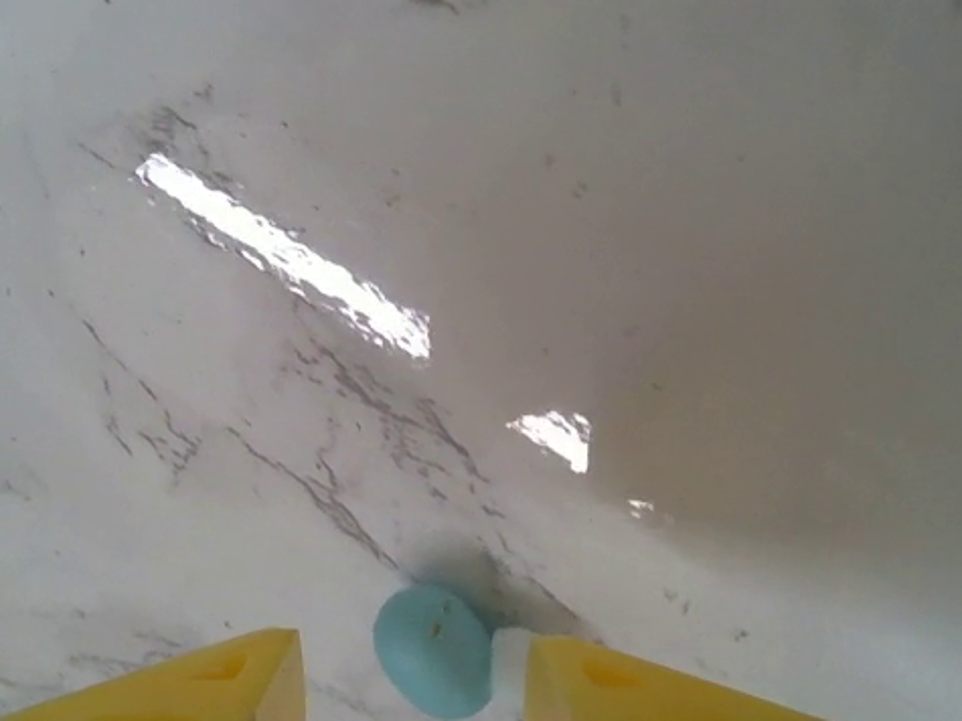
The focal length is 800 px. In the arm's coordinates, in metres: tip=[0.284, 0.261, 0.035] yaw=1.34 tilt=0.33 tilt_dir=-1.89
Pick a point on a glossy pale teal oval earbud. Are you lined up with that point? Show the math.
Glossy pale teal oval earbud: pixel (432, 641)
Where the gripper would land: (475, 532)
Gap right in the picture ≈ -0.003 m
Gap up in the picture ≈ -0.013 m
Picture right, in the arm's axes = (cos(yaw), sin(yaw)) = (cos(1.34), sin(1.34)) = (0.229, 0.973)
Picture up, in the arm's axes = (-sin(yaw), cos(yaw)) = (-0.973, 0.229)
Move = gap right · picture right + gap up · picture up = -0.003 · (0.229, 0.973) + (-0.013) · (-0.973, 0.229) = (0.012, -0.006) m
New position = tip + move = (0.284, 0.261) + (0.012, -0.006) = (0.296, 0.255) m
Length of the move = √(0.012² + (-0.006)²) = 0.013 m
Lined up (within 0.02 m)? 0.013 < 0.02, so yes
